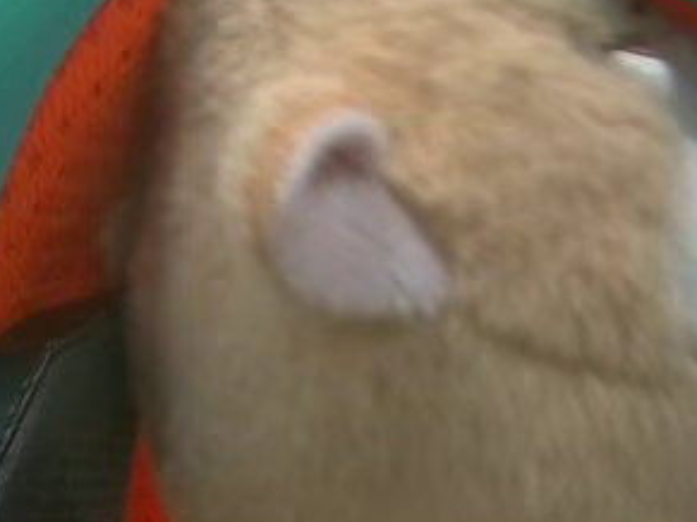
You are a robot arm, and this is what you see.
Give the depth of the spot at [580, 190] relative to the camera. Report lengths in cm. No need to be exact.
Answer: 7 cm
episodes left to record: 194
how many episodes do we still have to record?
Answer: There are 194 episodes left to record.
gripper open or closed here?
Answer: Can't tell from this view, since the fur fills most of the frame and both jaws aren't clearly visible.
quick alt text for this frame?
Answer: Blurry close-up of tan fur with a pale pinkish ear, and orange textured material at the left edge.
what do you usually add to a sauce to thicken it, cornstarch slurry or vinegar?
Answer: Cornstarch slurry
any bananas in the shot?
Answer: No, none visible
